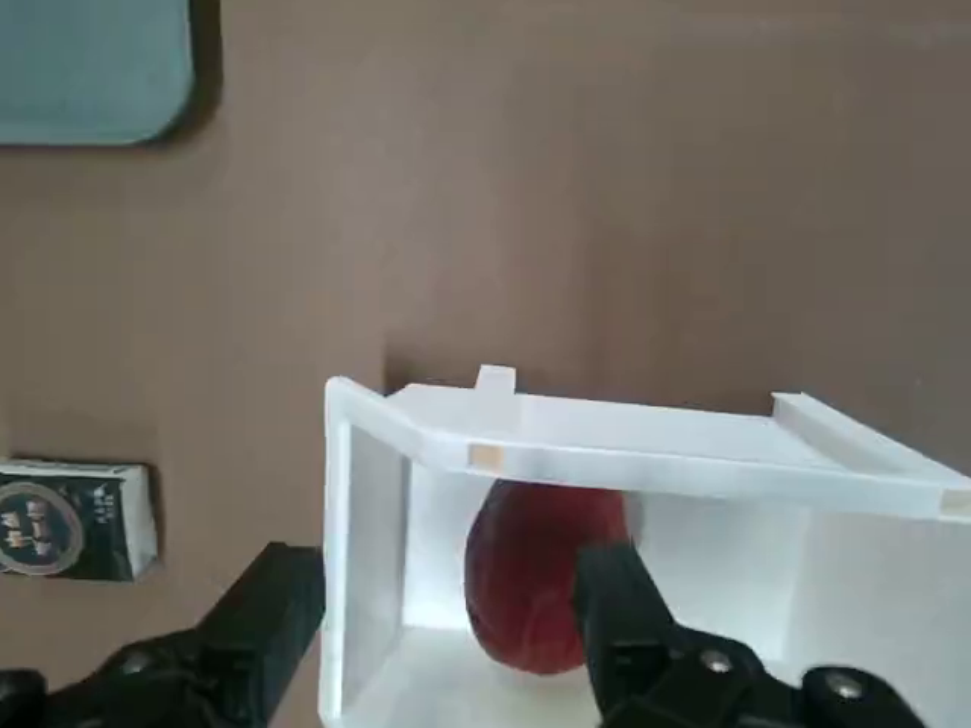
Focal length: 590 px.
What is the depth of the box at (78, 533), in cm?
28.5
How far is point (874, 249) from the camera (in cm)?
25.6
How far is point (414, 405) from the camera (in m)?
0.228
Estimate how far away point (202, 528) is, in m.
0.298
